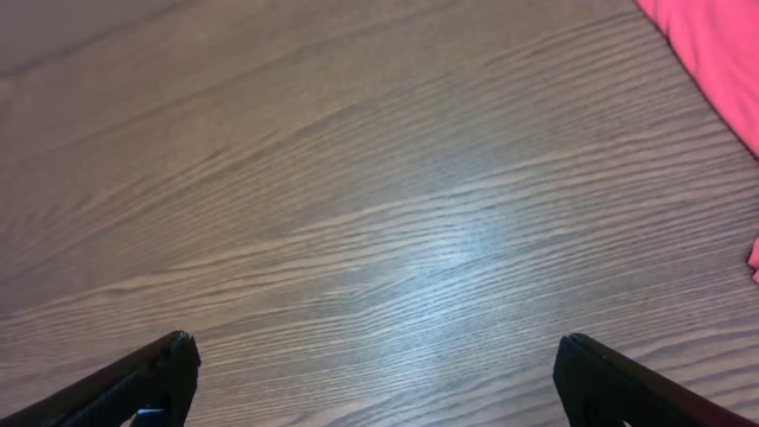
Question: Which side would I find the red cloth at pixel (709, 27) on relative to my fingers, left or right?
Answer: Right, no doubt.

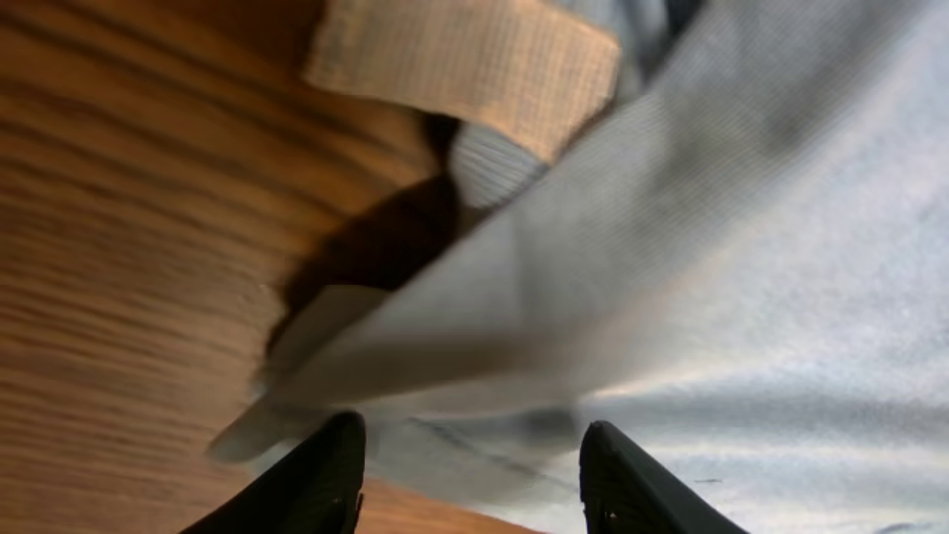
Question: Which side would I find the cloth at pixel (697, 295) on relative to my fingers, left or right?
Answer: Right, no doubt.

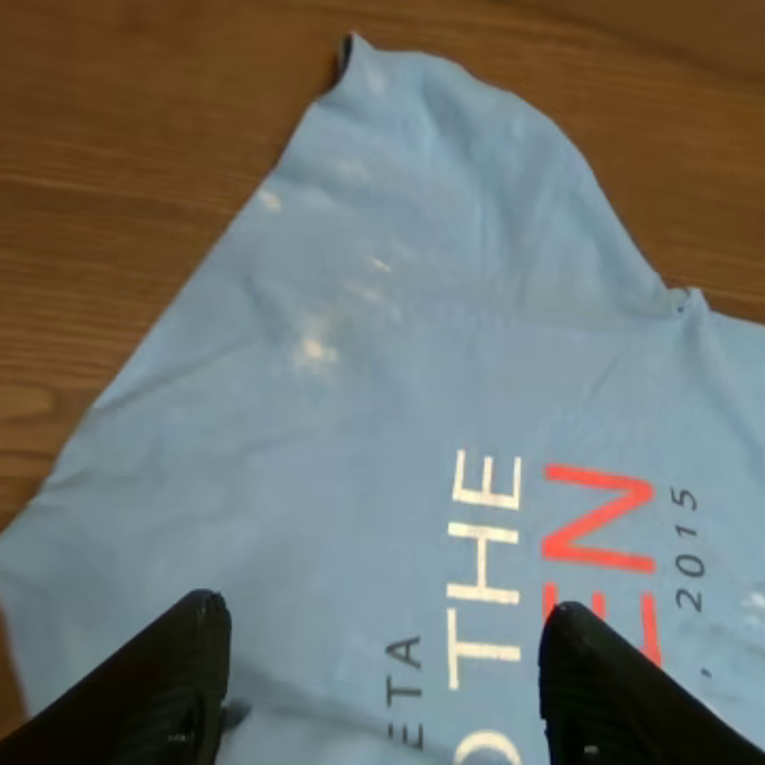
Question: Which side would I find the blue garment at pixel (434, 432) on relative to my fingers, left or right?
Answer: Right, no doubt.

